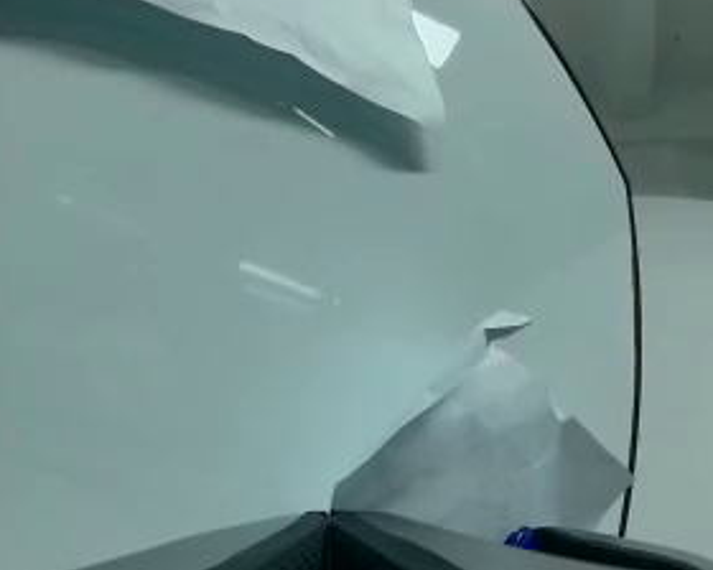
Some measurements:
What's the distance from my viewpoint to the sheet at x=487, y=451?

Close to 6.6 inches.

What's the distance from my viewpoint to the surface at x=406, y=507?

Close to 5.4 inches.

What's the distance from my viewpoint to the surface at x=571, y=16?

Close to 64.9 inches.

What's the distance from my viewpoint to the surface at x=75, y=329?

Close to 3.1 inches.

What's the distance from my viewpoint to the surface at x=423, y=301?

Close to 6.5 inches.

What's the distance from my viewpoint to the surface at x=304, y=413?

Close to 4.6 inches.

